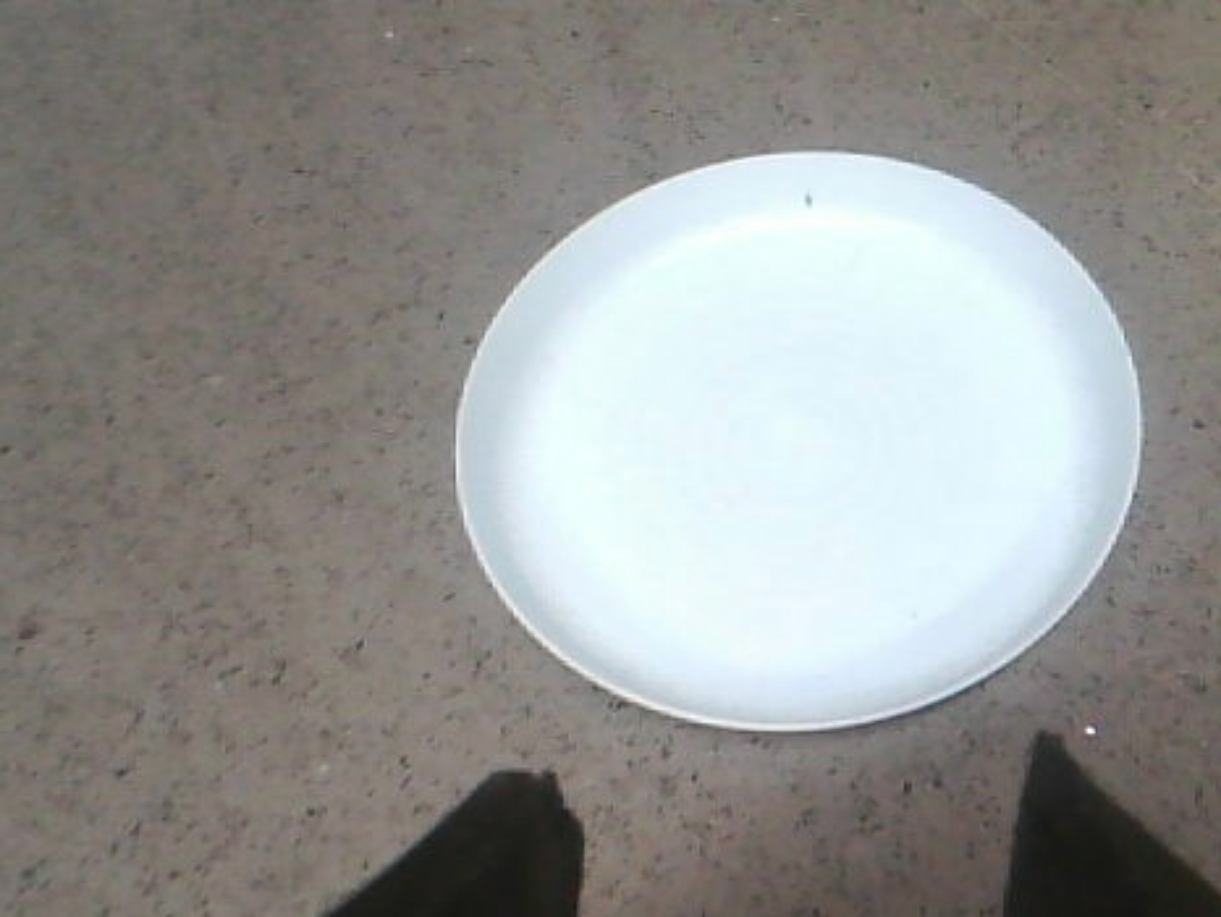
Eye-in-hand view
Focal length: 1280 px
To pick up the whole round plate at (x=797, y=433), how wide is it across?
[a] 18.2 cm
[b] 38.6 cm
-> [a]
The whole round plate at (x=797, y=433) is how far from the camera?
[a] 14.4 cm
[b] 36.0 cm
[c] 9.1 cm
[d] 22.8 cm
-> [b]
